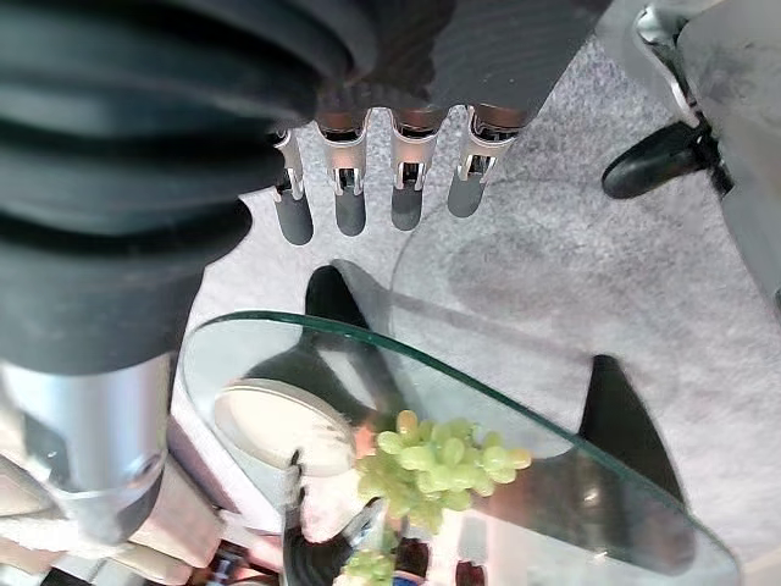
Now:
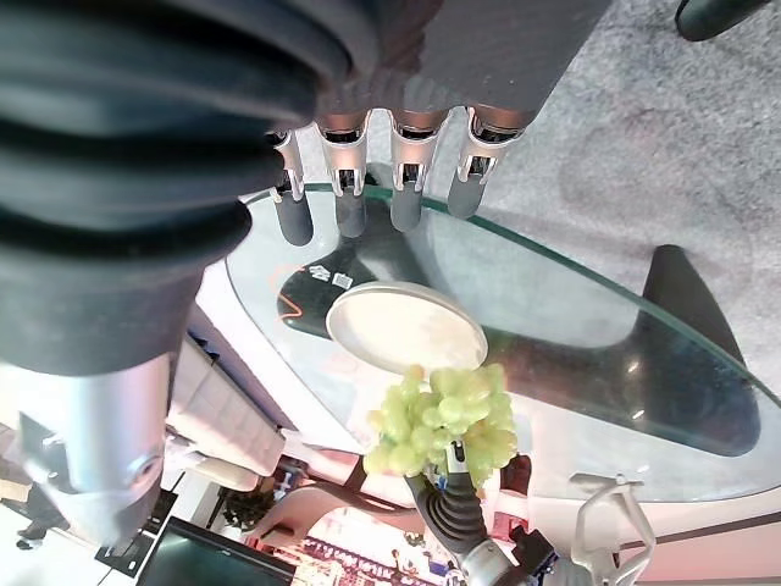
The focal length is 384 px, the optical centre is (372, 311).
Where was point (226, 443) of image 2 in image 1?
[157, 529]
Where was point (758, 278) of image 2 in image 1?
[684, 389]
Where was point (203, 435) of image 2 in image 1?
hidden
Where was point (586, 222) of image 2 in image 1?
[532, 330]
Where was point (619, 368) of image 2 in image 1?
[565, 493]
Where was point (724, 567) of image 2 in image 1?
out of view
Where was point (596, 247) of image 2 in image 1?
[541, 351]
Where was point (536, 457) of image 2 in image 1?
[490, 567]
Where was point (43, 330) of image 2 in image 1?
on the gripper
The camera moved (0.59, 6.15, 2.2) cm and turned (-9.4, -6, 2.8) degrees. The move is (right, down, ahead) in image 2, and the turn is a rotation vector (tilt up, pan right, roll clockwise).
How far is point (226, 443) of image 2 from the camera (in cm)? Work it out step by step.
Match in image 1: (157, 529)
Lens distortion: small
Corrected for the turn = (157, 529) rotated by (9.4, 6, -2.8) degrees = (228, 452)
Shift in y = 452 - 443 = 9 px, too small to triangulate
Estimated depth ≈ 237.9 cm
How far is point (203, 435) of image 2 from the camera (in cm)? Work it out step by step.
Match in image 1: hidden, so can't triangulate
Estimated depth ≈ 224.1 cm
